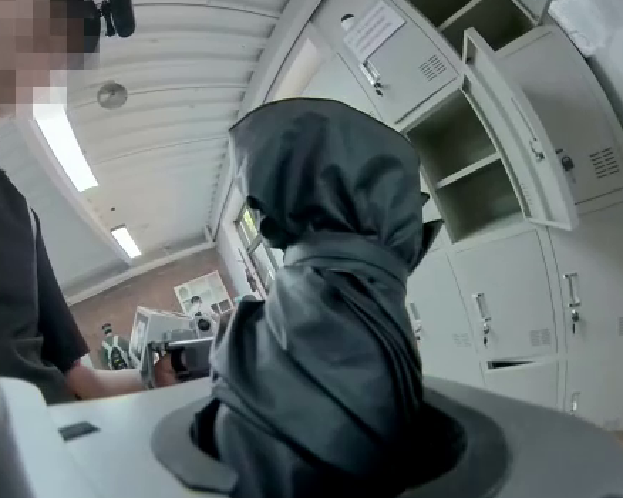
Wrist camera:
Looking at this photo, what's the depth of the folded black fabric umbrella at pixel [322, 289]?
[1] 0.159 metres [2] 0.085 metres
[2] 0.085 metres
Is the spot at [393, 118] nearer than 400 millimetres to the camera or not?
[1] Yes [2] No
[2] No
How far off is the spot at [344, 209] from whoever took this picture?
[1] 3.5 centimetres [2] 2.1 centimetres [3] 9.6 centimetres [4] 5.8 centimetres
[3] 9.6 centimetres
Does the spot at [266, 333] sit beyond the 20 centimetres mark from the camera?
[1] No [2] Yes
[1] No
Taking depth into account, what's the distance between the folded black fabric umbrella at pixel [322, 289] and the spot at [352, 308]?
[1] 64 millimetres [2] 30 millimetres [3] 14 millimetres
[3] 14 millimetres
